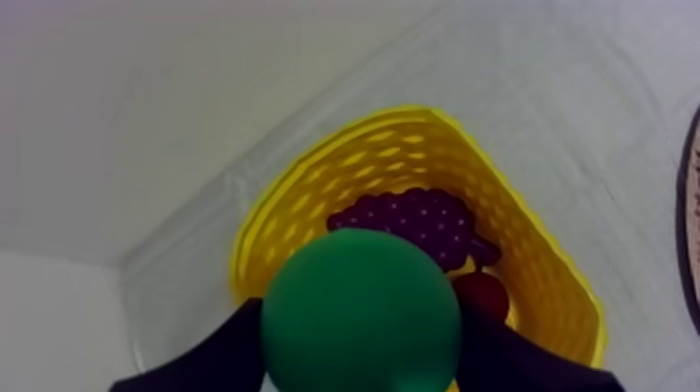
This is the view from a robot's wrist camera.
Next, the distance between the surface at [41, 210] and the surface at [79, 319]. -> The segment joining the surface at [41, 210] and the surface at [79, 319] has a length of 15.2 cm.
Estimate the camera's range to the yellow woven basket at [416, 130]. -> The range from the camera to the yellow woven basket at [416, 130] is 27.9 cm.
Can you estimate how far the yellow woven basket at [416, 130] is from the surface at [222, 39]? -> The surface at [222, 39] and the yellow woven basket at [416, 130] sit about 17.6 cm from each other.
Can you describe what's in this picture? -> A gripper holds a round green object above a yellow basket containing toy-like purple grapes and a small dark red fruit, on a pale surface.
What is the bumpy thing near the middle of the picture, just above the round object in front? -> It is a bunch of purple grapes, probably a toy.
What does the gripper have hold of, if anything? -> A round green object
